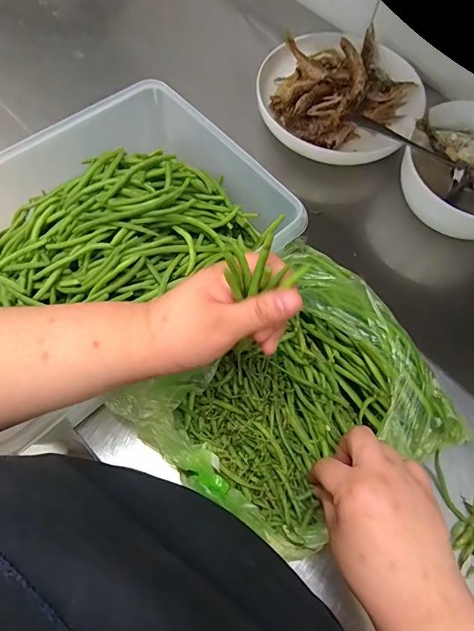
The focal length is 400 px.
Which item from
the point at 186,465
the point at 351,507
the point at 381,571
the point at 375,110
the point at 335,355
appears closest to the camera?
the point at 381,571

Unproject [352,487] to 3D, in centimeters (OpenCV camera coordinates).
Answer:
(8.1, 12.1, 28.2)

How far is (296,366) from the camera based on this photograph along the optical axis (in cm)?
40.8

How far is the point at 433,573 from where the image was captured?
246 mm

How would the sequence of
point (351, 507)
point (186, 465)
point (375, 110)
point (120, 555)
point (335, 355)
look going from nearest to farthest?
1. point (120, 555)
2. point (351, 507)
3. point (186, 465)
4. point (335, 355)
5. point (375, 110)

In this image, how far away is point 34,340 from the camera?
10.55 inches

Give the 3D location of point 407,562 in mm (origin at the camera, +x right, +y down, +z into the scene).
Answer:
(106, 153, 249)

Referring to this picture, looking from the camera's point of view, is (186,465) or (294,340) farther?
(294,340)

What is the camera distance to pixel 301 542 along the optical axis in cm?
34.3

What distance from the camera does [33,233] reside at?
0.447 metres

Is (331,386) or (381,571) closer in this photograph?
(381,571)

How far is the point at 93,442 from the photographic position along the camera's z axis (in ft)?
1.324

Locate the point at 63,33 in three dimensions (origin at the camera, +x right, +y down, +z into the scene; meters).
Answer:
(-0.276, -0.449, 0.639)

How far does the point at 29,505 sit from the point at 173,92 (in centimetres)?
45.0

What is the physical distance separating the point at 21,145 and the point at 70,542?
395 mm

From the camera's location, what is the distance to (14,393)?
263 mm

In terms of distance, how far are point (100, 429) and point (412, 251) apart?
1.633ft

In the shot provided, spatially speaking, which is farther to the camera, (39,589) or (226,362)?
(226,362)

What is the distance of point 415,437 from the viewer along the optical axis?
0.361m

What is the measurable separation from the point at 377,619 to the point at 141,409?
8.59 inches

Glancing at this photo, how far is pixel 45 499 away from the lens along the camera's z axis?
192 mm

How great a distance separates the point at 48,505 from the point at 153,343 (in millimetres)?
113

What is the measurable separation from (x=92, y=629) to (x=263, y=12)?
90.0cm
